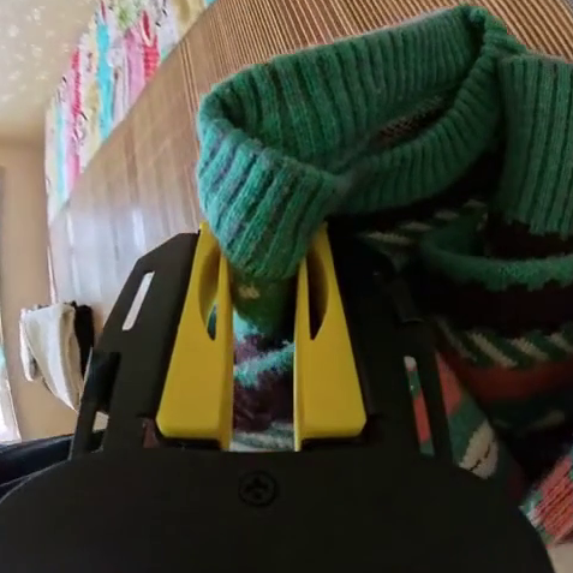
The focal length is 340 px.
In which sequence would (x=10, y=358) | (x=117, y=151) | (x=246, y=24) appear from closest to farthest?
(x=246, y=24), (x=117, y=151), (x=10, y=358)

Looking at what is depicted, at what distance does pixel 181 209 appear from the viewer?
69.5cm

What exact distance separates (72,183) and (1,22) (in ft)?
3.012

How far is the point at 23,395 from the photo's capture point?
5.962ft

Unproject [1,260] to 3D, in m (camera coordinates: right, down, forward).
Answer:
(-1.914, -0.104, 1.775)

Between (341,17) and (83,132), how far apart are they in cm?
124.7

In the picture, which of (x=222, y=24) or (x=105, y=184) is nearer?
(x=222, y=24)

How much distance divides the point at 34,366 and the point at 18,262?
102.7 cm

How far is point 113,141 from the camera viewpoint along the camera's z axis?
0.940 m

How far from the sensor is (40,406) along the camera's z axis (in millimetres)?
1890

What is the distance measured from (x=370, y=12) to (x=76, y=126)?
1.433 m

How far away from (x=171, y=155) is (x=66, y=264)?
3.579ft

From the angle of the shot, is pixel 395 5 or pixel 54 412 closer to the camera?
pixel 395 5

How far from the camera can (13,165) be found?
182.1 cm

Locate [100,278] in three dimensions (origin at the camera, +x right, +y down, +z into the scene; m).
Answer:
(-0.662, -0.013, 1.092)

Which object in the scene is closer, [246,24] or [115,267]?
[246,24]

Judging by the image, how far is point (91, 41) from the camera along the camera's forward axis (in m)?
1.097

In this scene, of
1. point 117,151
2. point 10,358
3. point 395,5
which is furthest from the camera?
point 10,358

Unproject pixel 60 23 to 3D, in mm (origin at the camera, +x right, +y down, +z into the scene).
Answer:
(-1082, -1225, 1053)

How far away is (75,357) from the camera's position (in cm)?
110.9

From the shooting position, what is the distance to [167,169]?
2.359ft

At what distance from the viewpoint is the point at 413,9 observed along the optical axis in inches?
12.26

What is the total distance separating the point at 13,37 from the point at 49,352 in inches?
60.45
